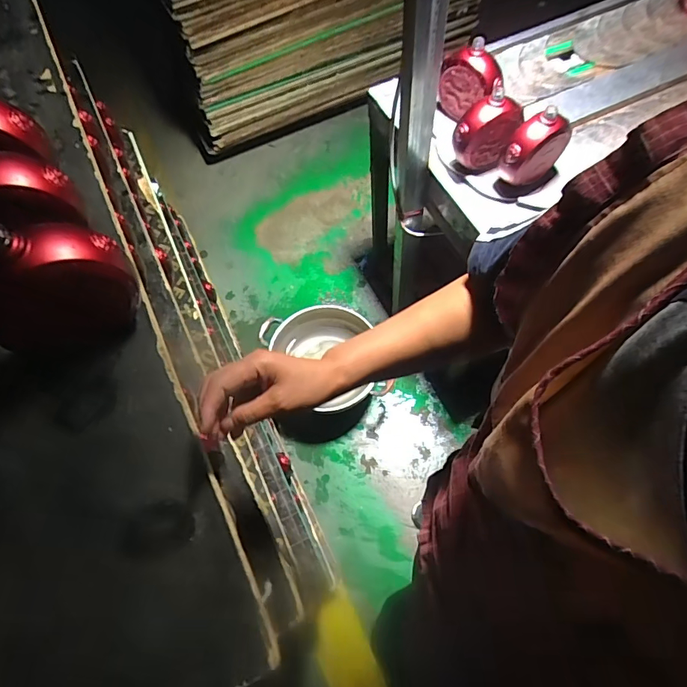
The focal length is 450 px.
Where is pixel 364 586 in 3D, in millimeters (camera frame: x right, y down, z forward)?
(53, 630, 1156)

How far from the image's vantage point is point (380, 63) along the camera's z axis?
1.762m

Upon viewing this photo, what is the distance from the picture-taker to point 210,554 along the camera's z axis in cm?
39.1

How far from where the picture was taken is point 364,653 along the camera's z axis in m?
1.059

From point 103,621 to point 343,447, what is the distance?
3.245 feet

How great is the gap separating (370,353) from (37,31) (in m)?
0.790

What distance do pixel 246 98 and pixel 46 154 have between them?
1.329 meters

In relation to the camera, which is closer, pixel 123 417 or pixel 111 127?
pixel 123 417

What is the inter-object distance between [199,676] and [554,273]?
0.402 m

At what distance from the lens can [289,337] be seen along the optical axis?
136.5cm

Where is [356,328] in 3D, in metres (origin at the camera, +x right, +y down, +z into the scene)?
(0.041, -0.046, 1.406)

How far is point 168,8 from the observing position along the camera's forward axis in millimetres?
1308

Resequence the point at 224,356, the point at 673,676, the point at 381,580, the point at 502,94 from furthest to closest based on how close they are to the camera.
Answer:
1. the point at 381,580
2. the point at 224,356
3. the point at 502,94
4. the point at 673,676

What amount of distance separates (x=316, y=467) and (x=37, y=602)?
0.955 metres

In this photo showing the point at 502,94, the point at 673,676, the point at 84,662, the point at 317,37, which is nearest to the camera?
the point at 673,676

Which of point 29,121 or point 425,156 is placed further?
point 425,156

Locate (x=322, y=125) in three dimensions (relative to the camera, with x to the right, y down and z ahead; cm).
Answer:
(-9.1, -93.1, 190.3)

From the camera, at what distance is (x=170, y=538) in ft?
1.301

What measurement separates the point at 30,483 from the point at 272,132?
5.630 feet

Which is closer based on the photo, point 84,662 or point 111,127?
point 84,662

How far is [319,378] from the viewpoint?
0.412 m

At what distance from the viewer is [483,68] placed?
89.2 cm

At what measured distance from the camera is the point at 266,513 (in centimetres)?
72.3
